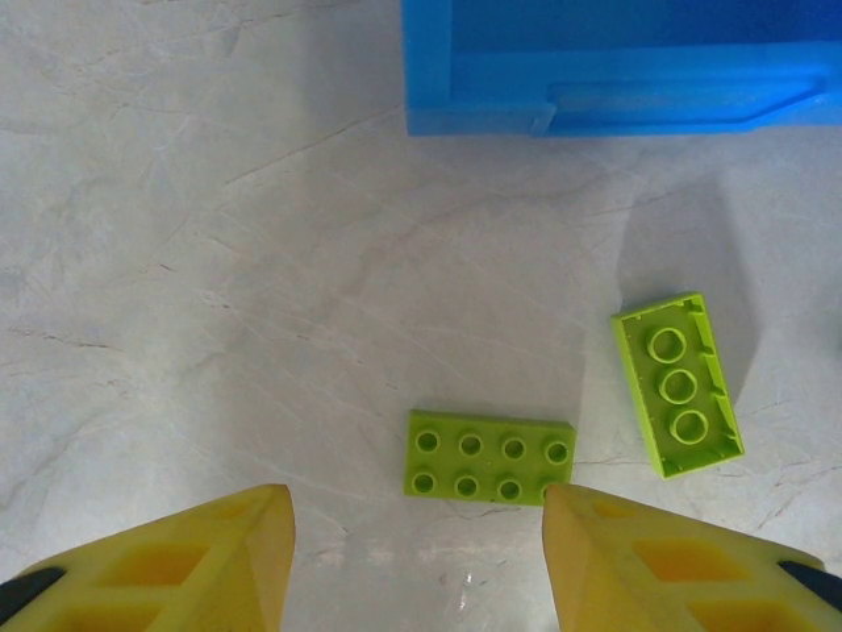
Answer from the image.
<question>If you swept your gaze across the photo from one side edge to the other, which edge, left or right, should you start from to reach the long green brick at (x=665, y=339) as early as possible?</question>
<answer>right</answer>
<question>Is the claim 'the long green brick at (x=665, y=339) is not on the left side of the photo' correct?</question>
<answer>yes</answer>
